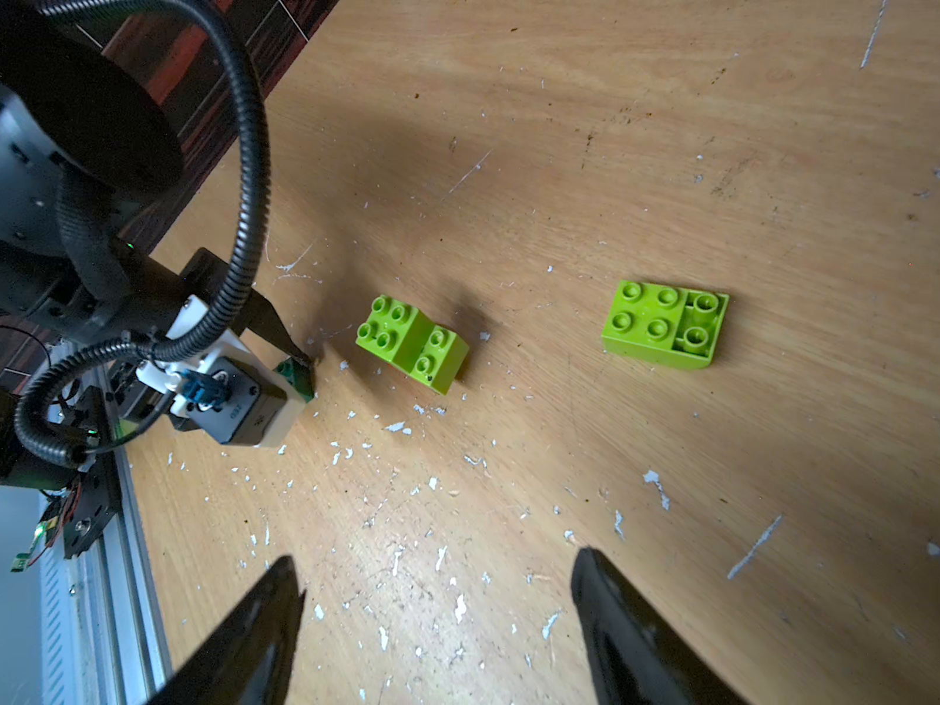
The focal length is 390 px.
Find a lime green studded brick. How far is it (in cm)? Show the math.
Pixel: (423, 348)
Edges: (369, 316), (459, 368)
Span in pixels = √((459 - 369)² + (368 - 316)²) = 104 px
Real span ≈ 5.9 cm
Distance from the camera = focal length · real span / span in pixels = 390 · 5.9 / 104 = 22.1 cm
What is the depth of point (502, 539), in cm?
20.6
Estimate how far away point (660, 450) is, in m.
0.19
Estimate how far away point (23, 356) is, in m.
0.66
